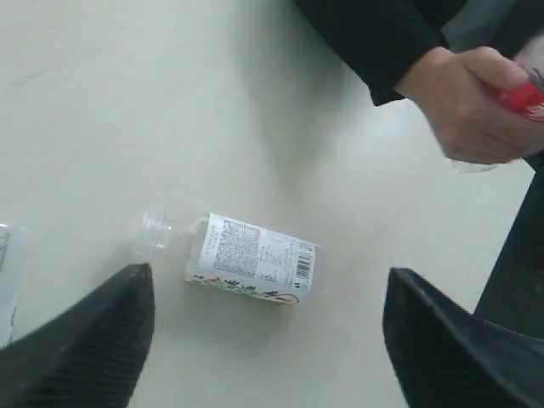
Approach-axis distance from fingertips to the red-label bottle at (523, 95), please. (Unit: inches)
7.5
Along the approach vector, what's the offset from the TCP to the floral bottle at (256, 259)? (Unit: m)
0.230
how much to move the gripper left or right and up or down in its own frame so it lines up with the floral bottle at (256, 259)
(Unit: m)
left 0.014; down 0.124
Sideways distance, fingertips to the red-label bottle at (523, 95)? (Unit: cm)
right 17.1
